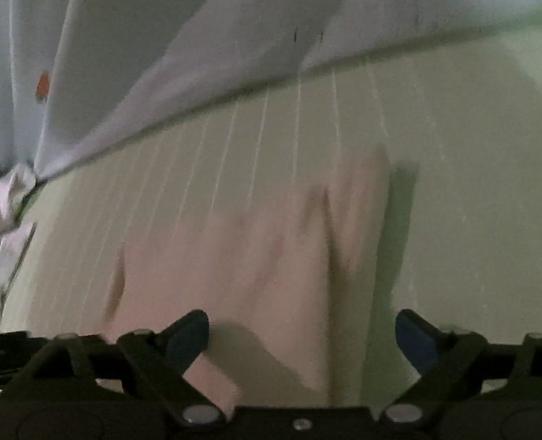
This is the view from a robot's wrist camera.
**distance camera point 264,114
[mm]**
Relative to the camera, point 264,114 sits at a depth of 383 millimeters.

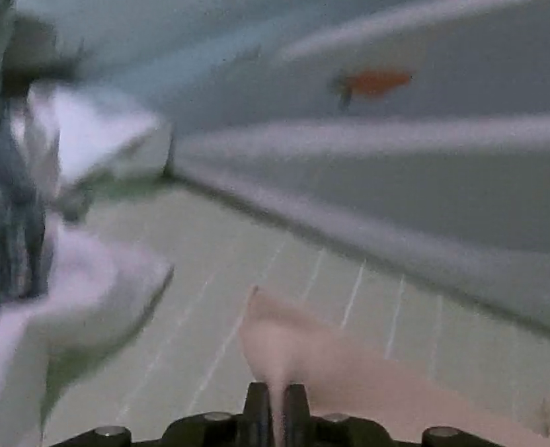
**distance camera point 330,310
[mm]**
Relative to the camera, point 330,310 sits at a depth of 391 millimeters.

